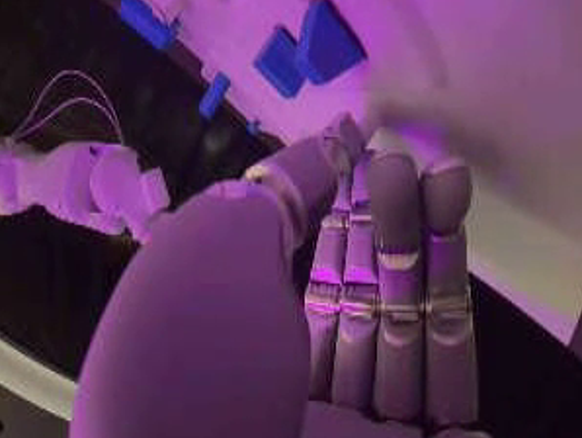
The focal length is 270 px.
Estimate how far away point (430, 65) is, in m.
0.064
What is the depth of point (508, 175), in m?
0.075
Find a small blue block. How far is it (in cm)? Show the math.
Position in the image: (327, 47)
Endpoints: (303, 20), (341, 72)
Size in the image = sqrt((341 - 303)^2 + (72 - 20)^2) = 64 px
True size: about 1.8 cm
Depth = focal length * true size / size in the image = 270 * 1.8 / 64 = 7.6 cm
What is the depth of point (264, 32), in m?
0.119
